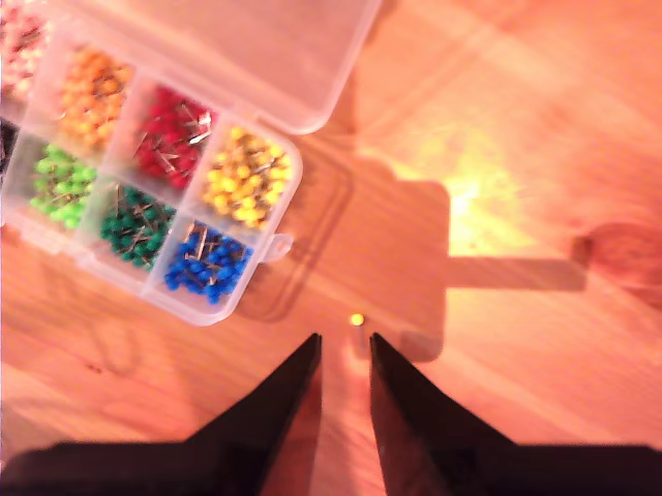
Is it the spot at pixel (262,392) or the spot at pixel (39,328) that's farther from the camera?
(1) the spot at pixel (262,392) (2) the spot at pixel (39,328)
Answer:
2
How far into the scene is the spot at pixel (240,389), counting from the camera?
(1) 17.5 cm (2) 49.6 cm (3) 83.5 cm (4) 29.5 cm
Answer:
1
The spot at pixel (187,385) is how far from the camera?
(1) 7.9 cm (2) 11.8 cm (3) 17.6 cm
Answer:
3
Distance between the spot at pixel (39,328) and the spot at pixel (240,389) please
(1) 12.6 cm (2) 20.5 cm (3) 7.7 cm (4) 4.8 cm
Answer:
3
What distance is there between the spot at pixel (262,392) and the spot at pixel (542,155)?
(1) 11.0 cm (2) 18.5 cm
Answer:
1
